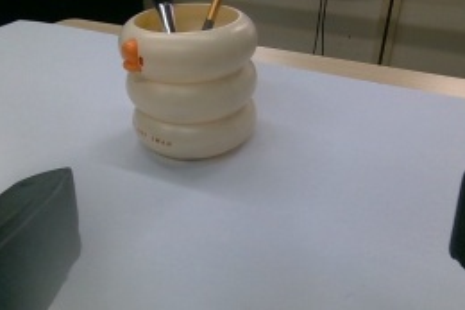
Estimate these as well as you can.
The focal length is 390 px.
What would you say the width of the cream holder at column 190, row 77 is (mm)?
94

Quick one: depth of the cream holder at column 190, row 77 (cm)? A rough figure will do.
26

